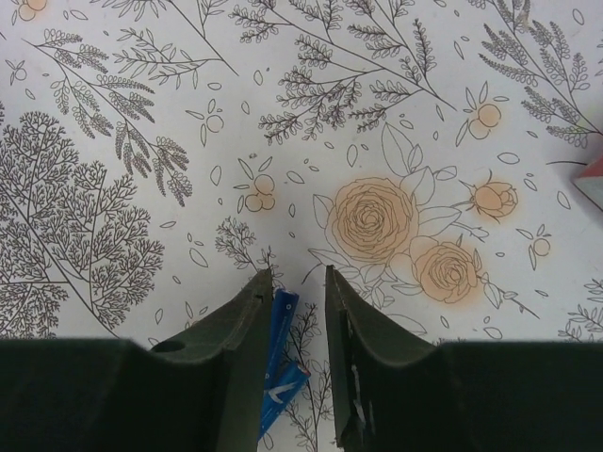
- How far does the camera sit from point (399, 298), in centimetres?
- approximately 16.5 centimetres
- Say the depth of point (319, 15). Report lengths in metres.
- approximately 0.171 metres
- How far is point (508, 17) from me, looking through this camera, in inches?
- approximately 6.6 inches
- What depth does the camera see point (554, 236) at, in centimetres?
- approximately 16.4 centimetres
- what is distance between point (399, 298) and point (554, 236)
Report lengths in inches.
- approximately 3.0 inches
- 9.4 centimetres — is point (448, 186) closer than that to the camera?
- no
